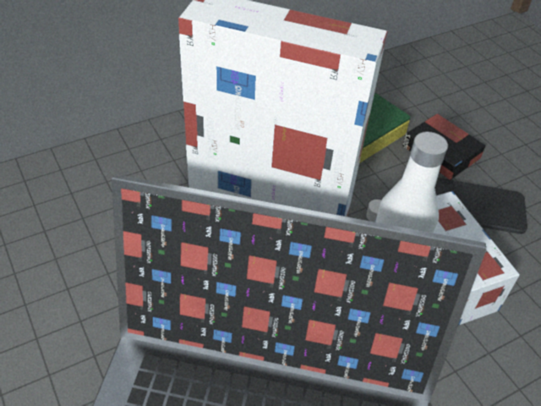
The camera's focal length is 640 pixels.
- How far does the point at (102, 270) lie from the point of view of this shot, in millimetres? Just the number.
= 744
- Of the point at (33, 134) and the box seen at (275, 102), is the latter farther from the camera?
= no
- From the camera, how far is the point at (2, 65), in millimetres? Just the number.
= 2490
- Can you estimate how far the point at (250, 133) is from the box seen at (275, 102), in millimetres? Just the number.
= 53
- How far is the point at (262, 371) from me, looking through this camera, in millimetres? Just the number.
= 655
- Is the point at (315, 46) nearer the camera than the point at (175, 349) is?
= yes
